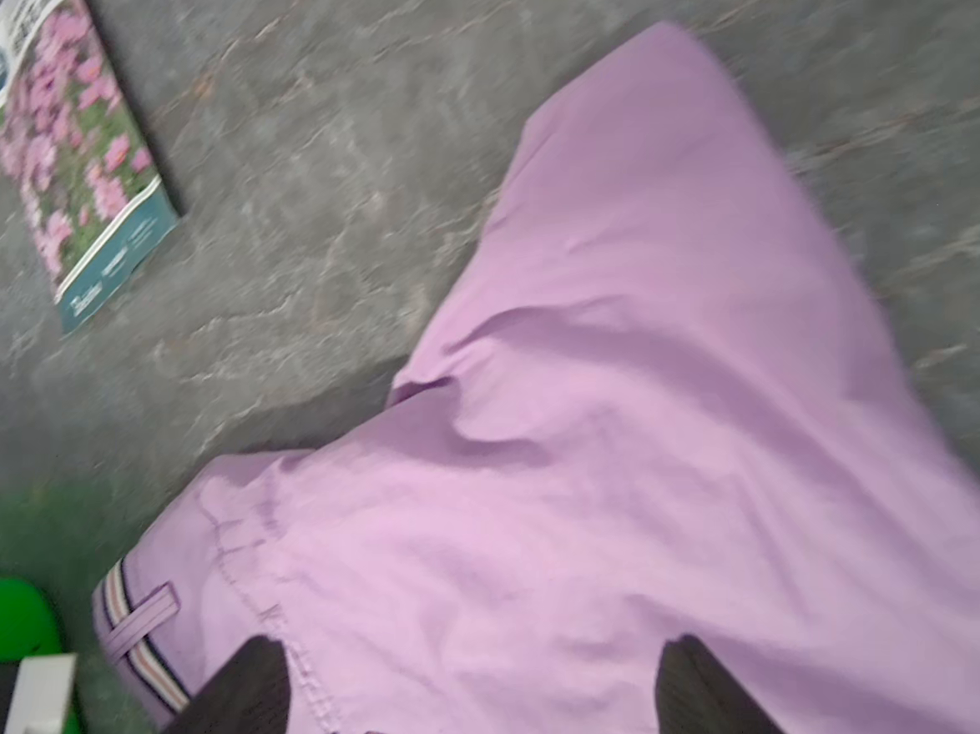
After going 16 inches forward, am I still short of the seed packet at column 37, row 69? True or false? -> False.
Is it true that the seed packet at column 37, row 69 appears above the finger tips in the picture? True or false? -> True.
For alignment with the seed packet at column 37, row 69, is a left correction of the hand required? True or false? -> True.
